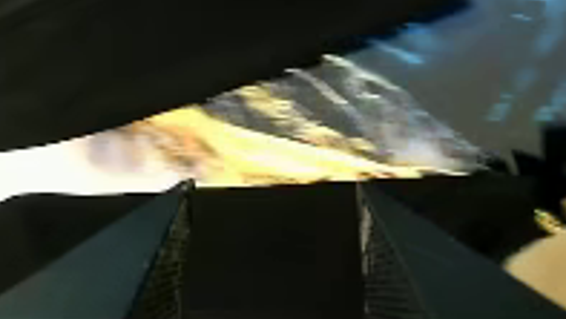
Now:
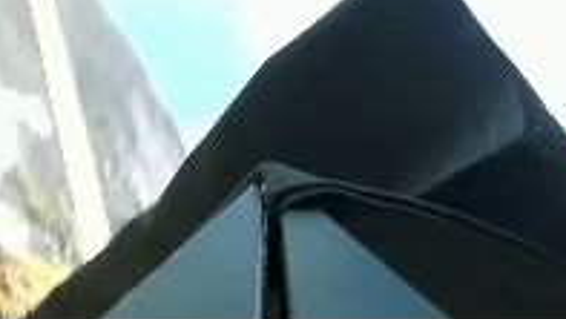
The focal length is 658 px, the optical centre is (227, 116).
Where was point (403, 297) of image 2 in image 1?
on the gripper
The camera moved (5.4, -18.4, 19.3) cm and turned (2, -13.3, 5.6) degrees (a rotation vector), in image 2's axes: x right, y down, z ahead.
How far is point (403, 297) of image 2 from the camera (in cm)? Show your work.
Same point in image 1: it moves with the camera, so can't triangulate
Depth by eye: about 11.0 cm
